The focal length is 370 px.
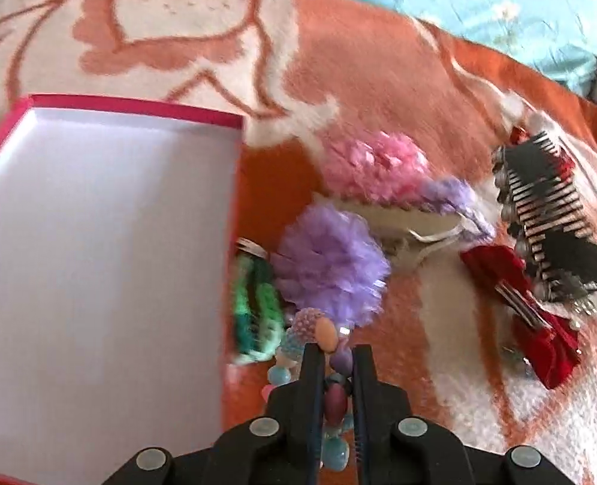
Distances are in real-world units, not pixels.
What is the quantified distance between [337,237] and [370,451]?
6.60 inches

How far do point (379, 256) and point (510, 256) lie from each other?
11.8cm

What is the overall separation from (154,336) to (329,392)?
0.129 metres

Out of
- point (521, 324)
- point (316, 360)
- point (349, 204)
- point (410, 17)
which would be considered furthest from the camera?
point (410, 17)

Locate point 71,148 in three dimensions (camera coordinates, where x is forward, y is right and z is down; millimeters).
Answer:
(262, -192, -80)

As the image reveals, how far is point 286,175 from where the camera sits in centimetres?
32.5

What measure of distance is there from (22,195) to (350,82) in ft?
1.201

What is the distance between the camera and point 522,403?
0.193 m

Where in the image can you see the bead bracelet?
(333,389)

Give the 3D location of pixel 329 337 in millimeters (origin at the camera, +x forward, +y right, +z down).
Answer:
(123, 10, 32)

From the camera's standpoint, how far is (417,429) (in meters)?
0.072

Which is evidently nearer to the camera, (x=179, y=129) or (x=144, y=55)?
(x=179, y=129)

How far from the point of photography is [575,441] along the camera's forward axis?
17.7cm

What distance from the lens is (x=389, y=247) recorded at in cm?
24.6

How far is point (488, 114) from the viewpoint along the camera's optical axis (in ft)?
1.441

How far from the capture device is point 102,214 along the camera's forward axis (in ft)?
0.775

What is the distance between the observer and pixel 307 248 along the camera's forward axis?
0.778ft

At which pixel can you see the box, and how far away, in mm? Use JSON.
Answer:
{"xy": [72, 251], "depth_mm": 214}

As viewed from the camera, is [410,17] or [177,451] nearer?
[177,451]
